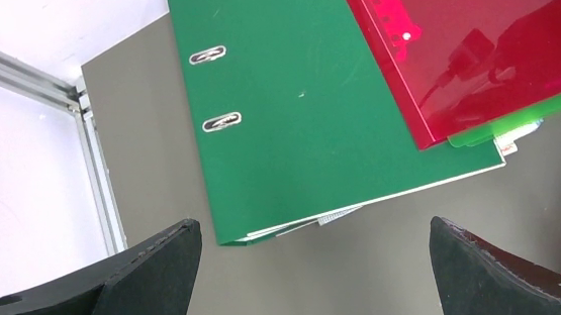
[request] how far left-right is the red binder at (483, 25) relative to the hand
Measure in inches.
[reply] Right by 6.6 in
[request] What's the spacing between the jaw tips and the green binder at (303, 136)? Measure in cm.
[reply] ~24.2 cm
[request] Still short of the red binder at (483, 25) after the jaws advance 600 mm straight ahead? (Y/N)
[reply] N
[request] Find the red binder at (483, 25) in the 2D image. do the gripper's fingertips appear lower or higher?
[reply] Lower
